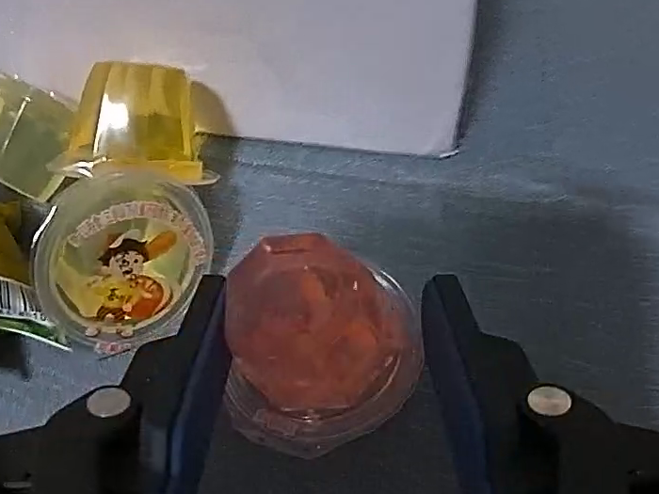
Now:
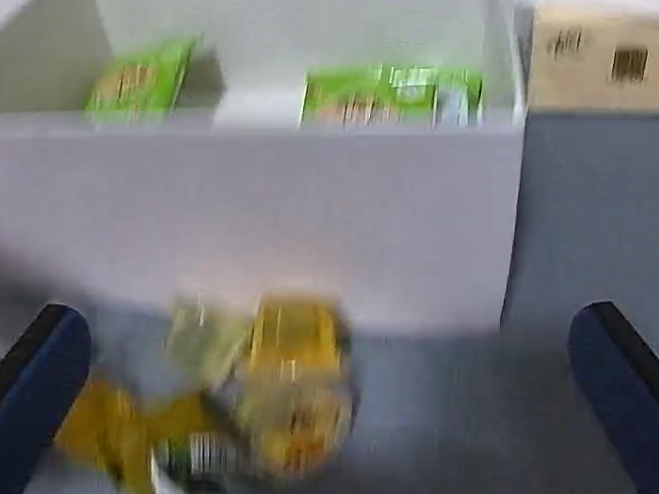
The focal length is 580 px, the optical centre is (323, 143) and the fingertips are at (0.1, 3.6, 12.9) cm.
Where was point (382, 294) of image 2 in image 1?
[272, 72]
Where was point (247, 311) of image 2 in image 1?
[82, 85]
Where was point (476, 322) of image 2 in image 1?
[418, 142]
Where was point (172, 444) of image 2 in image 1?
out of view
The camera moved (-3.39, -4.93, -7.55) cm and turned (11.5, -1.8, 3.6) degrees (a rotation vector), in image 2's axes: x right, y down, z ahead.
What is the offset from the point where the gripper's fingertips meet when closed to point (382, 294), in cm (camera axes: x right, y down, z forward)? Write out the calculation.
Same point in image 1: (272, 72)
Lens distortion: small
Without the rotation = (272, 72) rotated by (-11.5, 1.8, -3.6) degrees = (290, 192)
Parallax in y = 192 − 294 = -102 px
Pixels from centre = 192 − 143 = 49 px
Depth = (focal length × move down − pixels from centre × move ahead) ÷ parallax = (580 × (-4.93) − 49 × (-7.55)) ÷ (-102) = (-2859.4 − (-369.95)) ÷ (-102) = -2489.45 ÷ (-102) = 24.4 cm
Right of the camera = (x − centre x) × depth ÷ focal length = (382 − 323) × 24.4 ÷ 580 = 2.5 cm
Down from the camera = (y − centre y) × depth ÷ focal length = (294 − 143) × 24.4 ÷ 580 = 6.4 cm
From the fingertips = (right, down, depth) − fingertips = (2.5, 6.4, 24.4) − (0.1, 3.6, 12.9) = (2.4, 2.8, 11.5) cm
Is that point where the fingertips would close? no
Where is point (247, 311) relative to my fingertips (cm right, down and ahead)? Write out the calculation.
Same point in image 1: (82, 85)
Lens distortion: large, but it mostly cancels out here
Without the rotation = (82, 85) rotated by (-11.5, 1.8, -3.6) degrees = (103, 216)
Parallax in x = 103 − 247 = -144 px
Pixels from centre = 103 − 323 = -220 px
Depth = (focal length × move right − pixels from centre × move ahead) ÷ parallax = (580 × (-3.39) − (-220) × (-7.55)) ÷ (-144) = (-1966.2 − 1661) ÷ (-144) = -3627.2 ÷ (-144) = 25.2 cm
Right of the camera ≈ -3.4 cm
Down from the camera ≈ 7.6 cm
From the fingertips = (right, down, depth) − fingertips = (-3.4, 7.6, 25.2) − (0.1, 3.6, 12.9) = (-3.5, 4.0, 12.3) cm
Is that point where the fingertips would close? no
